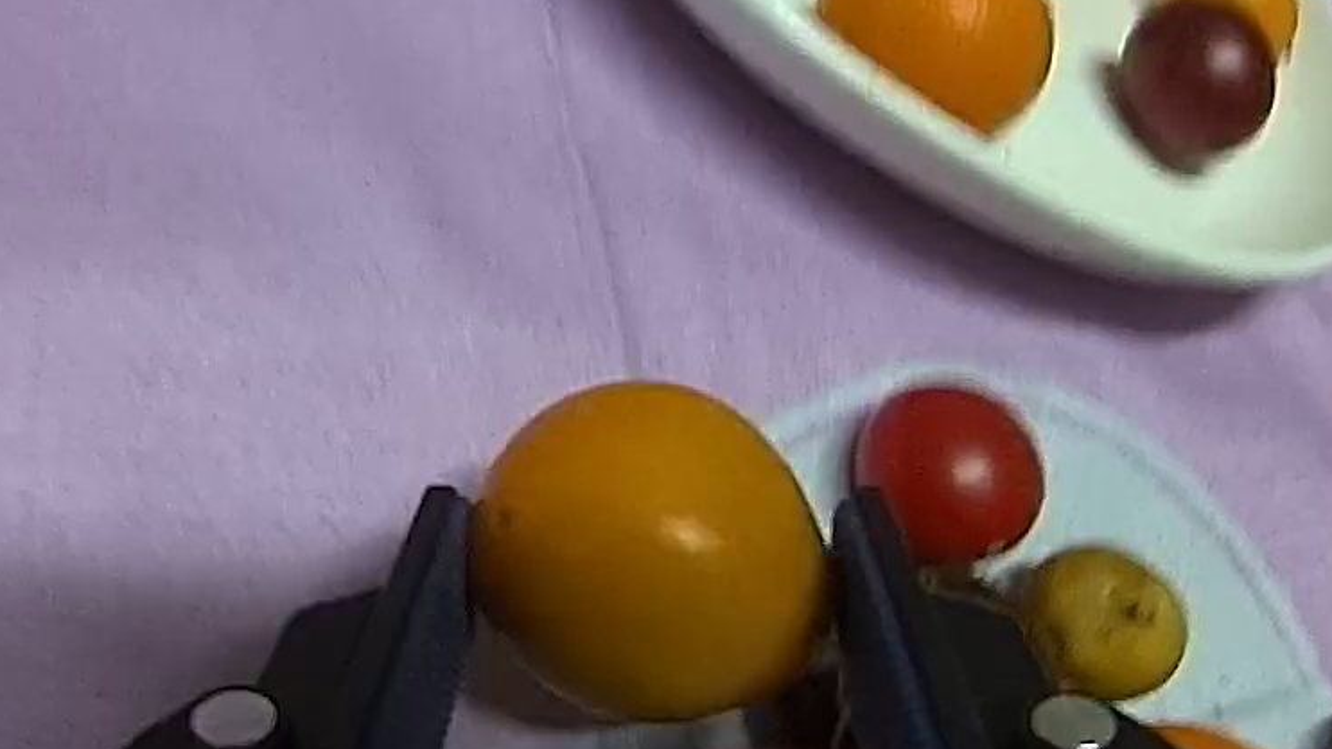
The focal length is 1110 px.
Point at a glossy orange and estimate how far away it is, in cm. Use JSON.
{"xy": [650, 548], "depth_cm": 9.9}
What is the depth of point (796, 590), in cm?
10.6
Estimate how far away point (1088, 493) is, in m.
0.184
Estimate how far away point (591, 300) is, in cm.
16.9
